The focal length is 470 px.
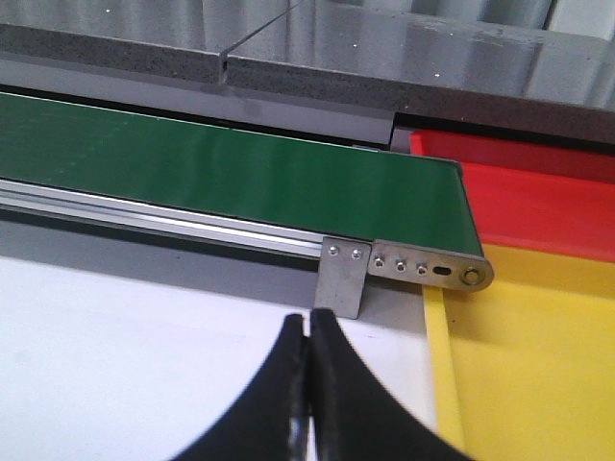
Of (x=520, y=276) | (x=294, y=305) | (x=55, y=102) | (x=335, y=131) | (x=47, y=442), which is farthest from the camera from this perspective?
(x=335, y=131)

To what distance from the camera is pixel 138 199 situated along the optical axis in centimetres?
33.5

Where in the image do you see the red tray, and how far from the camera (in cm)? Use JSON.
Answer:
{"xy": [537, 197], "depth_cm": 54.2}

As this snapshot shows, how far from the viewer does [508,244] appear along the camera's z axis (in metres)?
0.396

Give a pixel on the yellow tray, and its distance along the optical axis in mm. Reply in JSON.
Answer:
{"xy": [537, 365], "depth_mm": 326}

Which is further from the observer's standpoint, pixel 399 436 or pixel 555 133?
pixel 555 133

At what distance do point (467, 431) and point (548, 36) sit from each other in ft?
3.046

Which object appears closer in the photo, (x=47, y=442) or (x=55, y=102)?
(x=47, y=442)

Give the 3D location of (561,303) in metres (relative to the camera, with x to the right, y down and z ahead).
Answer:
(0.208, 0.068, 0.385)

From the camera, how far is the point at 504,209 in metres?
0.511

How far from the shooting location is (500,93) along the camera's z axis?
55.8 cm

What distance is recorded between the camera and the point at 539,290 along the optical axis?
0.396 metres

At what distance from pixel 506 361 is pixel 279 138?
10.47 inches

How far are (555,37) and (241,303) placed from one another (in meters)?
0.911

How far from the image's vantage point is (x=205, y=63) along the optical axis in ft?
1.943

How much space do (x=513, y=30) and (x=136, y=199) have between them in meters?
0.918

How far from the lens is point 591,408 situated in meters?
0.299

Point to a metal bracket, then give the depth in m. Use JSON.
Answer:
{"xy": [343, 278], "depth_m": 0.333}

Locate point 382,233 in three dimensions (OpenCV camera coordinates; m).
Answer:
(0.054, 0.010, 0.326)

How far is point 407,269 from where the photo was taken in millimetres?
318
